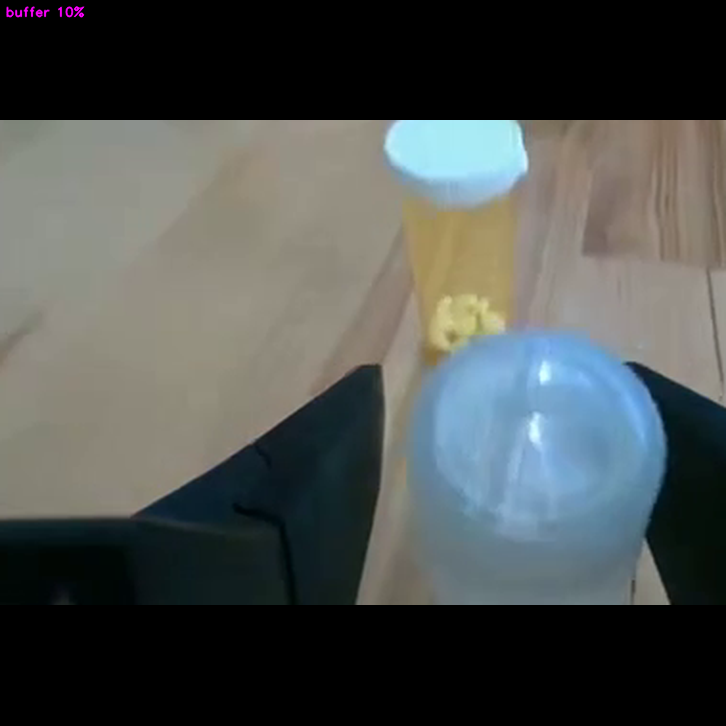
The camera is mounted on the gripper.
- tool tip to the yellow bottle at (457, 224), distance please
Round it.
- 3 centimetres
